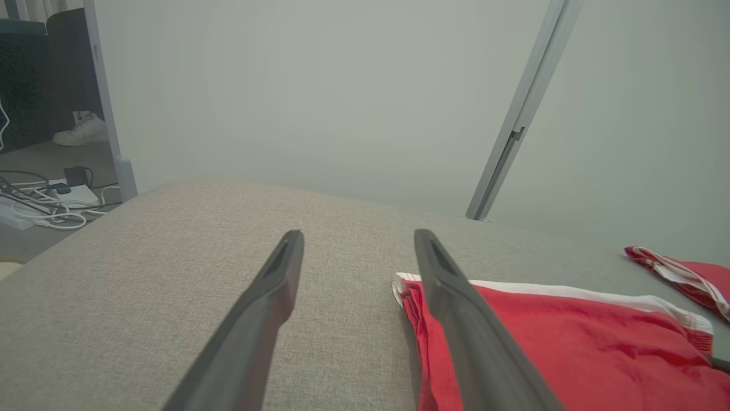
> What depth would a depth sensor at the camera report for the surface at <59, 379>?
The depth is 16.1 cm.
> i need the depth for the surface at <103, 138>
That's 150.6 cm.
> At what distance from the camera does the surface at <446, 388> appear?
It's 17.0 cm away.
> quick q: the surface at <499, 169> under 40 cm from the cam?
no
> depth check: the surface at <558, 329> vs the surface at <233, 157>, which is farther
Probably the surface at <233, 157>.
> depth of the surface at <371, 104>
The surface at <371, 104> sits about 65.2 cm away.
